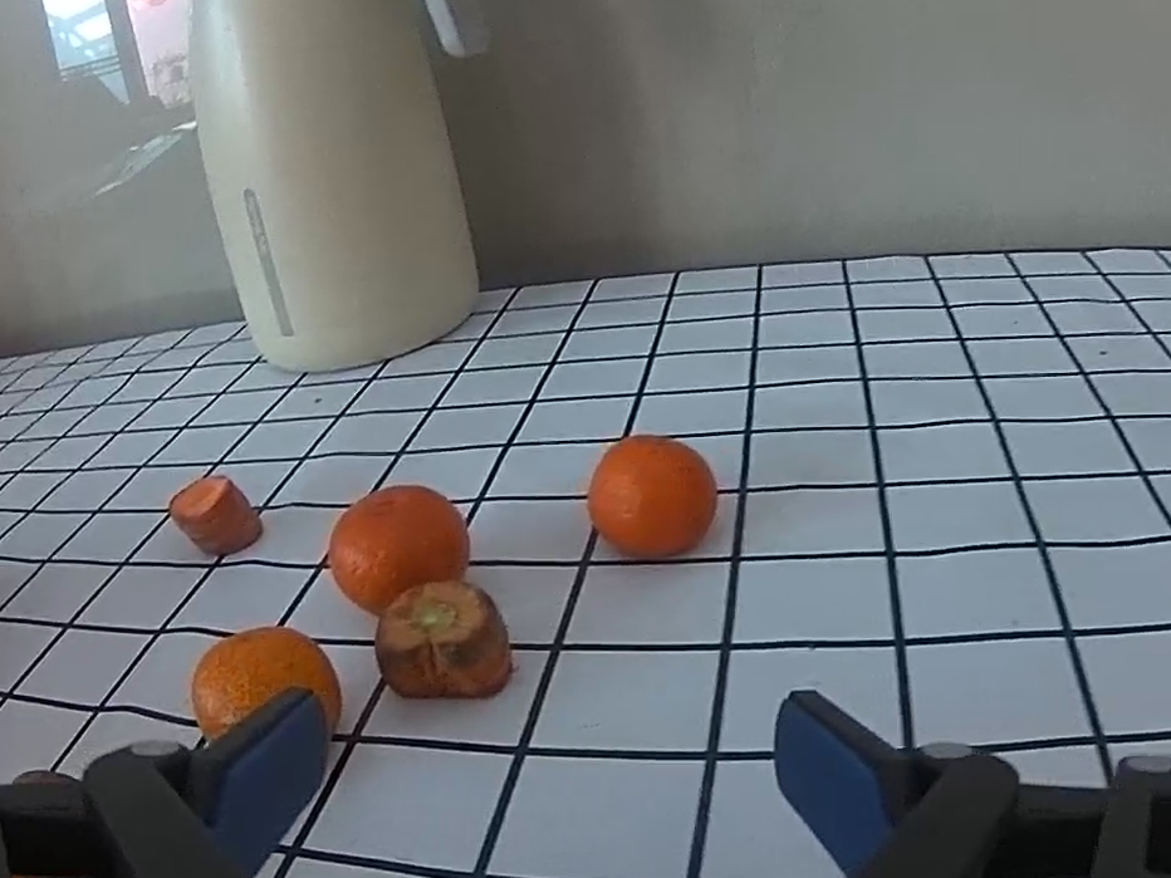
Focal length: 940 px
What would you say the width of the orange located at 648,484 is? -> 38 millimetres
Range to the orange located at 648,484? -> 275 millimetres
